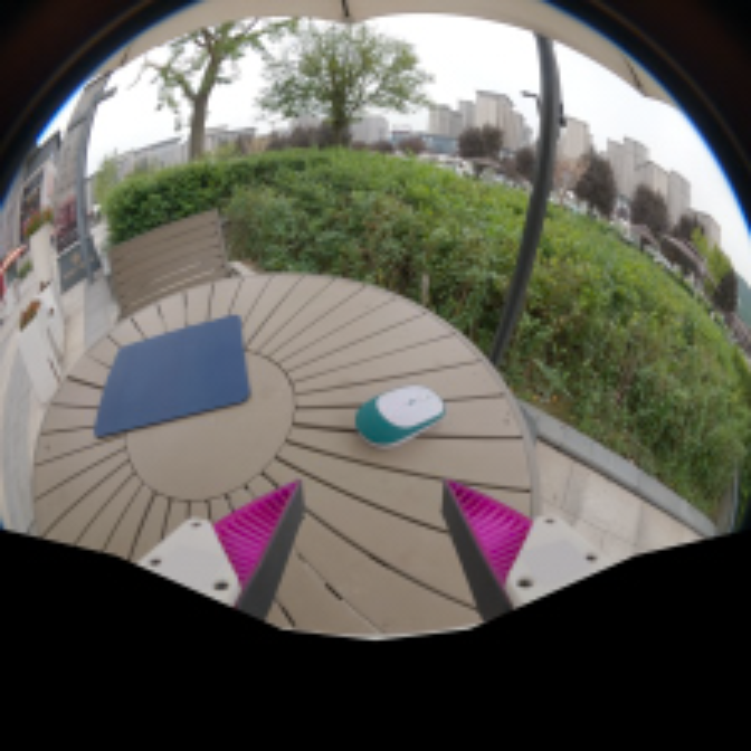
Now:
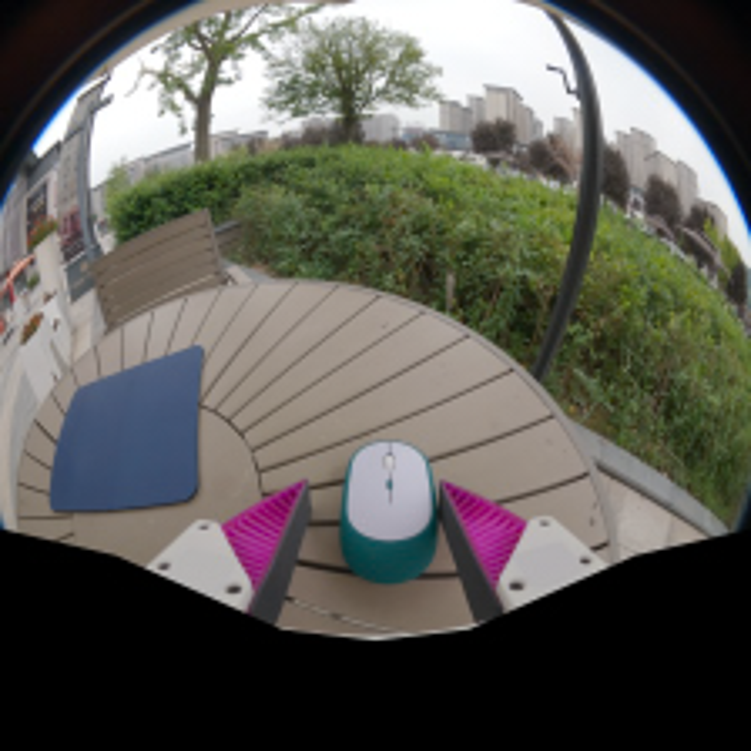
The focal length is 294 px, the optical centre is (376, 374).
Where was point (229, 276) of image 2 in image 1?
[233, 269]
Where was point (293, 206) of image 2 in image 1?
[283, 207]
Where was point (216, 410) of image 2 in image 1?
[258, 352]
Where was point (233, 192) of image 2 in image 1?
[225, 191]
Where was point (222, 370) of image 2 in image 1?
[257, 329]
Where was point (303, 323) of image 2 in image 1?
[312, 302]
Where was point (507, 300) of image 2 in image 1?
[476, 299]
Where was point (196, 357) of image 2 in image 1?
[235, 321]
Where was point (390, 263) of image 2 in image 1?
[371, 264]
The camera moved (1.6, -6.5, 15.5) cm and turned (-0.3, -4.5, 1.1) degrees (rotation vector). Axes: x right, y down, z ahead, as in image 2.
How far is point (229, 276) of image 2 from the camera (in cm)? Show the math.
Same point in image 1: (233, 269)
Lens distortion: too large to triangulate
Depth ≈ 85.0 cm
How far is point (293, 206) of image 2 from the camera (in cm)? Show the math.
Same point in image 1: (283, 207)
Lens distortion: too large to triangulate
Depth ≈ 193.8 cm
